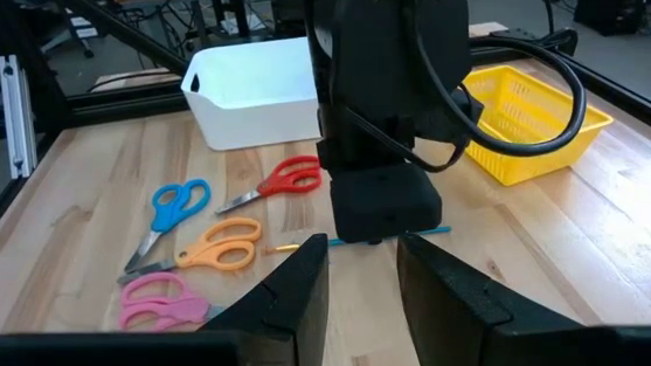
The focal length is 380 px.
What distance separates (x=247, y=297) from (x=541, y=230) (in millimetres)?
327

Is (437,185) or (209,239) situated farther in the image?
(437,185)

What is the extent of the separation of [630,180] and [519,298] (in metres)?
0.397

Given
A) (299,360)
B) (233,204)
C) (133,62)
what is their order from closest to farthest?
(299,360) → (233,204) → (133,62)

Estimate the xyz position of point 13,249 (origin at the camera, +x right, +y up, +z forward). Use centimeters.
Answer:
(-29.3, -6.3, 36.0)

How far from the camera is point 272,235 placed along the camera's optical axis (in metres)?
0.348

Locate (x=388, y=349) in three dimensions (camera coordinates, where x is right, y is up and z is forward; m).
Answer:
(0.043, -0.113, 0.256)

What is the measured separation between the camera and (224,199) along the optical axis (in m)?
0.394

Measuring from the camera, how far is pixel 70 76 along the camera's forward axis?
2.765m

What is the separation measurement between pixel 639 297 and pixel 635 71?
283.4cm

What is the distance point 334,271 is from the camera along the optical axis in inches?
12.22

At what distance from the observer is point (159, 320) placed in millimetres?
283

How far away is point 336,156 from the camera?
0.259 m

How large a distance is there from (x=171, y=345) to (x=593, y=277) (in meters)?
0.337

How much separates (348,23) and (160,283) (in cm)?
26.2

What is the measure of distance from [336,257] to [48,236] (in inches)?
11.09

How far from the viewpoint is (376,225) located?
210 mm

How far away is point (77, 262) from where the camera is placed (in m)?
0.340

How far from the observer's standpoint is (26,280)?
32.9 cm

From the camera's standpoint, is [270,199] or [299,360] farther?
[270,199]

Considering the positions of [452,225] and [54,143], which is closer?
[452,225]

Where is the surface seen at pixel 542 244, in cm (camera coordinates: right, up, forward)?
(18.3, -5.2, 31.4)

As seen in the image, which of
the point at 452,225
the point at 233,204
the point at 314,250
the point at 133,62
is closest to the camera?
the point at 314,250
